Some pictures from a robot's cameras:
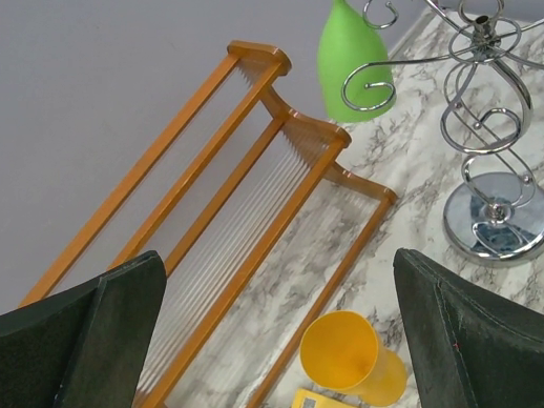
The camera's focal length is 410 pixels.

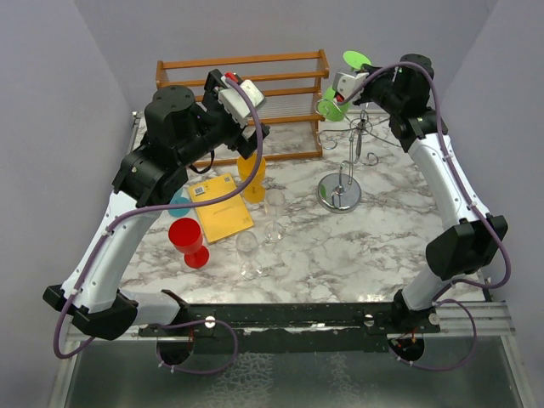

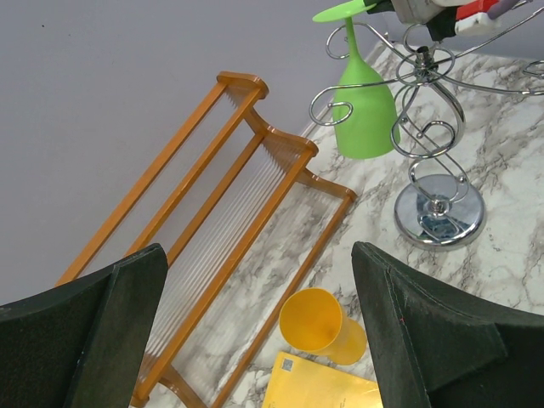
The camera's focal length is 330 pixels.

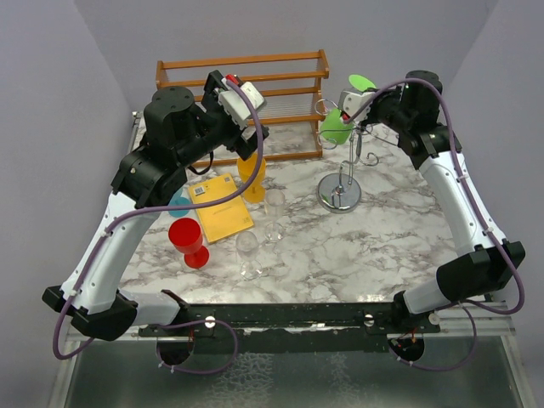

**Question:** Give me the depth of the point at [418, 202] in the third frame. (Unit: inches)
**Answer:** 23.2 inches from the camera.

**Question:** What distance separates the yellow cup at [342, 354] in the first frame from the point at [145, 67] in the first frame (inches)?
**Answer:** Best guess: 18.1 inches.

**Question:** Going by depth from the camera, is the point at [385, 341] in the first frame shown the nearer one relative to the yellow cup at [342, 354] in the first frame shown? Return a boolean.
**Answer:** false

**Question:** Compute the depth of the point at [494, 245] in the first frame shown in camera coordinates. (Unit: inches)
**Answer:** I'd estimate 21.1 inches.

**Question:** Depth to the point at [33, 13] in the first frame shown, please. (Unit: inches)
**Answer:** Estimated at 18.8 inches.

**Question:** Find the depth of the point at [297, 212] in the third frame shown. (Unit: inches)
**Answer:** Around 28.4 inches.

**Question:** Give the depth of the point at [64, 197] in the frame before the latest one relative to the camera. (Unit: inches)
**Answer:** It's about 21.3 inches away.

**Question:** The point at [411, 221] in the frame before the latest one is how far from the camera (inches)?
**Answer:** It's about 22.9 inches away.

